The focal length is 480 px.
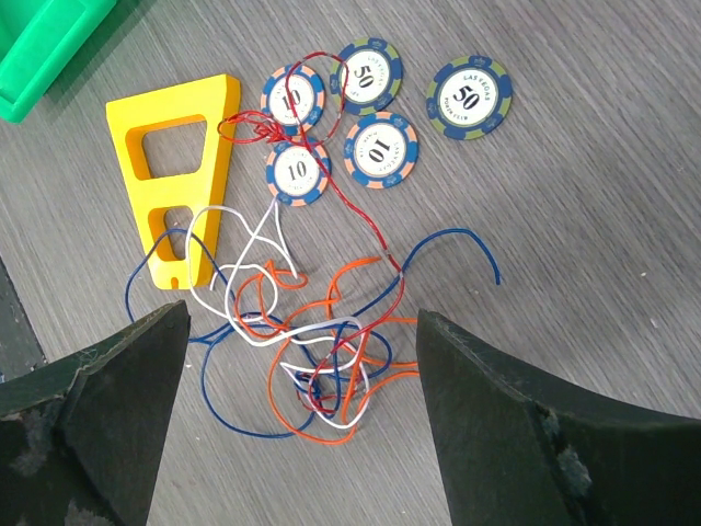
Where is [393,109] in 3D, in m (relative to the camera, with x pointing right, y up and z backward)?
(0.022, 0.081, -0.251)

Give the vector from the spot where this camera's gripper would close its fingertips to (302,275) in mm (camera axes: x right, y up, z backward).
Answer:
(-11, 10, -118)

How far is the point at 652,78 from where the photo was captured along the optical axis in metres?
0.213

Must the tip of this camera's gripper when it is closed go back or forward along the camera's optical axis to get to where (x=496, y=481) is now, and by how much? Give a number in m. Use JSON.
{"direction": "back", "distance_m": 0.059}

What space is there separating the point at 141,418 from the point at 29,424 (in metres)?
0.046

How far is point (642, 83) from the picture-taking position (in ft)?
0.703

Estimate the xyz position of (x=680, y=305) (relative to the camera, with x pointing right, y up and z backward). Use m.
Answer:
(0.142, -0.018, -0.216)

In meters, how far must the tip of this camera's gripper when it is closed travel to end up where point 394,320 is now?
0.096

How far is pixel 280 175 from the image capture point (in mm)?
273

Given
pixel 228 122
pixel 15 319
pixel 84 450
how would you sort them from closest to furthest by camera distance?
pixel 84 450 < pixel 228 122 < pixel 15 319

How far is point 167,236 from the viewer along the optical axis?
0.304 metres

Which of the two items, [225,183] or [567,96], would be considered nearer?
[567,96]

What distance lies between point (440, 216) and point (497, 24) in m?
0.094

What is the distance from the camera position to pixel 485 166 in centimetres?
23.8

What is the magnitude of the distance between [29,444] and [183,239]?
250mm

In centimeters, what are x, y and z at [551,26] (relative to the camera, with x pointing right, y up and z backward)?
(9.1, 10.8, -22.4)

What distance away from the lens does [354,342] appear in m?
0.268

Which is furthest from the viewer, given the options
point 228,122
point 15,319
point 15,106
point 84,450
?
point 15,319

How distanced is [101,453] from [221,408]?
228mm

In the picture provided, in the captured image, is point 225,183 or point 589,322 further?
point 225,183

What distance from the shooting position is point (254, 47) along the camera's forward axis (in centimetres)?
27.6

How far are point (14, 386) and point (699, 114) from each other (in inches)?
10.09

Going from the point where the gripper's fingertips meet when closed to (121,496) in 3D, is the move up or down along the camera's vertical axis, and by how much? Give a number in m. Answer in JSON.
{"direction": "down", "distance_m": 0.032}

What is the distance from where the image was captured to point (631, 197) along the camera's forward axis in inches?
8.60

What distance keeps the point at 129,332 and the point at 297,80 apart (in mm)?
195

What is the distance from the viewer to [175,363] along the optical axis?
136 millimetres

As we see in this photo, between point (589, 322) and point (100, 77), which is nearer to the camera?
point (589, 322)
